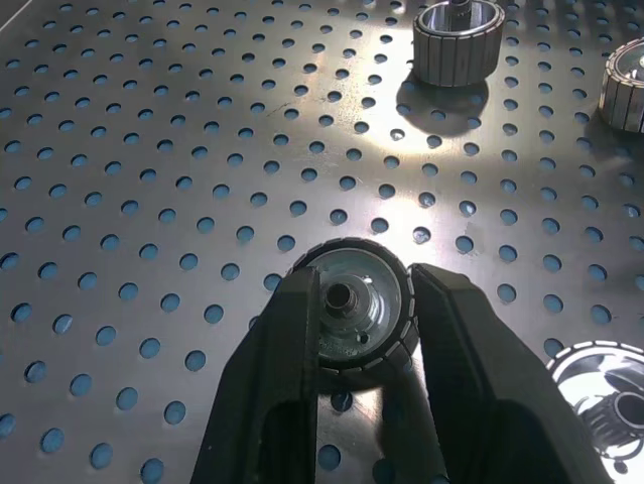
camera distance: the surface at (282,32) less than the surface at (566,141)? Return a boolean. False
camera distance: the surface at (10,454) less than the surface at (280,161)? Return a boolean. True
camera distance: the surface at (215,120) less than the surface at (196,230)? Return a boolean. False
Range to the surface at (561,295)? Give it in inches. 5.0 in.
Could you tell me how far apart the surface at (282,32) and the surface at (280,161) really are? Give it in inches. 3.2 in.
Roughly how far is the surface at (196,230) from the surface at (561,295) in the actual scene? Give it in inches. 4.9 in.
